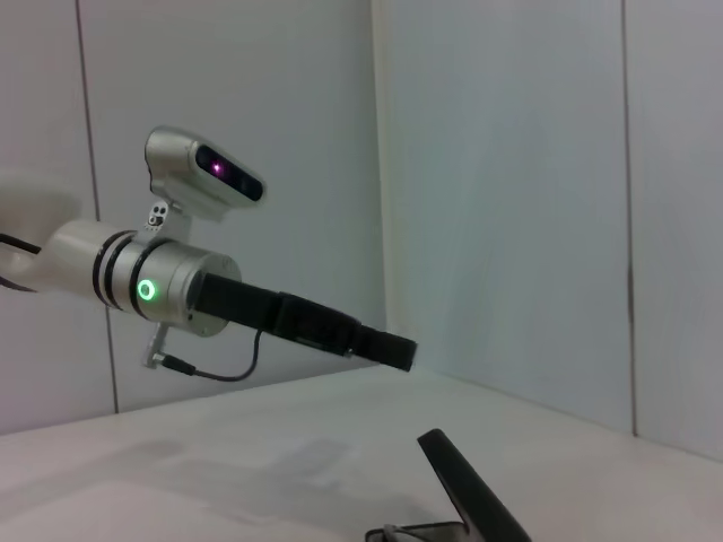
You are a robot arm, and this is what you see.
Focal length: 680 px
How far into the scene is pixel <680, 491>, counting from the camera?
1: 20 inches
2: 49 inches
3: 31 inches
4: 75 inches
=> 1
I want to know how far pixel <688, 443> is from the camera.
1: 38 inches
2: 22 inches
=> 2
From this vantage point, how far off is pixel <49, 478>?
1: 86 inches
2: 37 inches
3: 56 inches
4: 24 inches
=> 4
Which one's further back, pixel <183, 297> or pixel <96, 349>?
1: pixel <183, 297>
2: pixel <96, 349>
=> 2
